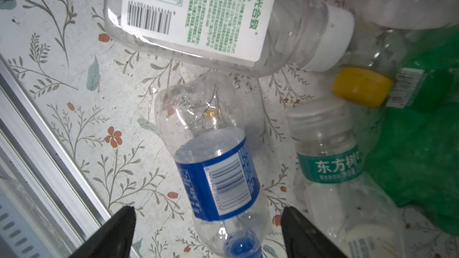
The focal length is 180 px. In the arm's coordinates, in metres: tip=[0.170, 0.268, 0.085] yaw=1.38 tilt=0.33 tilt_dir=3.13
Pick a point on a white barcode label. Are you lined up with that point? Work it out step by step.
White barcode label: pixel (408, 77)
Where the gripper would land: (208, 195)
Gap right in the image ≈ 0.150 m
Gap up in the image ≈ 0.071 m
Image right, in the arm's axes = (cos(yaw), sin(yaw)) = (cos(1.38), sin(1.38)) = (0.190, 0.982)
Image up, in the arm's axes = (-sin(yaw), cos(yaw)) = (-0.982, 0.190)
Move = gap right * image right + gap up * image up = 0.150 * (0.190, 0.982) + 0.071 * (-0.982, 0.190) = (-0.041, 0.161) m
New position = tip + move = (0.170, 0.268) + (-0.041, 0.161) = (0.129, 0.429) m
Distance to move = sqrt((-0.041)^2 + 0.161^2) = 0.166 m
Lined up (within 0.02 m)? 0.166 >= 0.02, so no
